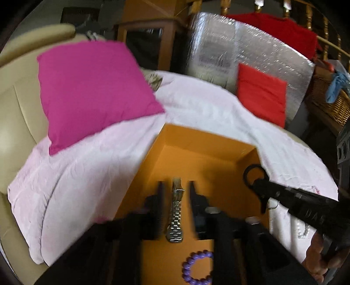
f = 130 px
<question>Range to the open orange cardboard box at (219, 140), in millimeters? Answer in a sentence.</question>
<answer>Looking through the camera, the open orange cardboard box at (219, 140) is about 259 mm away.</answer>
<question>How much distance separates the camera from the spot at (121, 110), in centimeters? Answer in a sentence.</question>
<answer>The camera is separated from the spot at (121, 110) by 34.2 cm.</answer>
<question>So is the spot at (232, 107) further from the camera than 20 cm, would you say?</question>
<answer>Yep</answer>
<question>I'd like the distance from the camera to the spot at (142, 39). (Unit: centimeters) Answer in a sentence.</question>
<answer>The distance from the camera to the spot at (142, 39) is 63.9 cm.</answer>
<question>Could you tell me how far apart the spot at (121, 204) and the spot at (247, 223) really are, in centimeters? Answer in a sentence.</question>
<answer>The spot at (121, 204) and the spot at (247, 223) sit about 13.1 cm from each other.</answer>
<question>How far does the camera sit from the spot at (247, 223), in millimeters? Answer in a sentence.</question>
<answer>The distance between the lens and the spot at (247, 223) is 63 mm.</answer>
